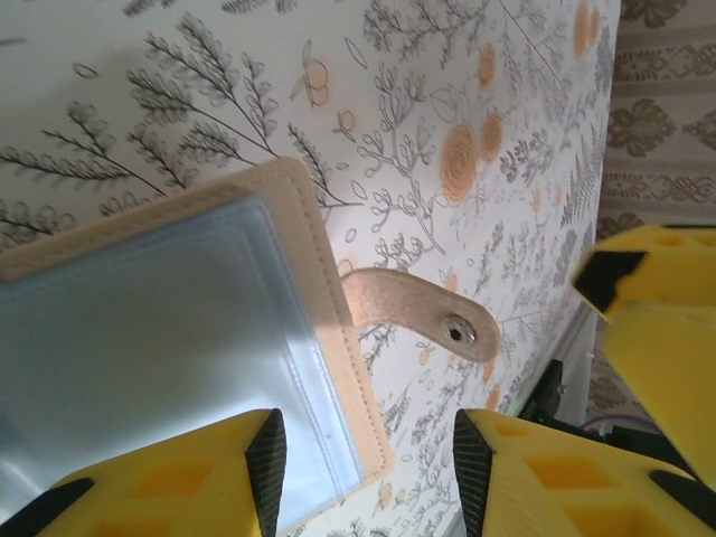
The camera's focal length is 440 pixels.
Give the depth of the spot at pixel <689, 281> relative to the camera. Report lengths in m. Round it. 0.13 m
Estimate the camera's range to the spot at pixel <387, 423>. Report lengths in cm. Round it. 22 cm
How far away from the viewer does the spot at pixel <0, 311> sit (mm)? 74 mm
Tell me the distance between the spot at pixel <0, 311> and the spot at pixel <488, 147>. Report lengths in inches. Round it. 9 in
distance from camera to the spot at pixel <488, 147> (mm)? 249 mm
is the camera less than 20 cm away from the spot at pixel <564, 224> No
